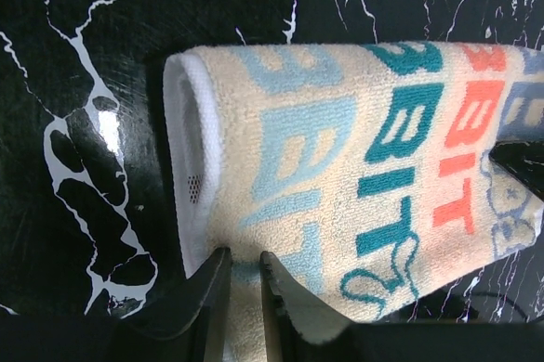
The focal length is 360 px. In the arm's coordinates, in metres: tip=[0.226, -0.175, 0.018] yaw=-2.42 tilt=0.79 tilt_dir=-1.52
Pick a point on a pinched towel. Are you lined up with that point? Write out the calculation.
Pinched towel: pixel (336, 158)
Going straight down, the gripper lands at: (243, 262)
Offset right in the image ≈ 0.036 m
Offset up in the image ≈ 0.043 m
Image right, in the arm's axes = (cos(yaw), sin(yaw)) = (cos(-2.42), sin(-2.42)) = (-0.751, -0.661)
Image up, in the arm's axes = (-sin(yaw), cos(yaw)) = (0.661, -0.751)
Move = offset right × image right + offset up × image up = 0.036 × (-0.751, -0.661) + 0.043 × (0.661, -0.751) = (0.001, -0.056) m
New position = tip + move = (0.226, -0.175) + (0.001, -0.056) = (0.227, -0.231) m
Distance to move = √(0.001² + (-0.056)²) = 0.056 m
Lined up (within 0.02 m)? 0.056 ≥ 0.02, so no
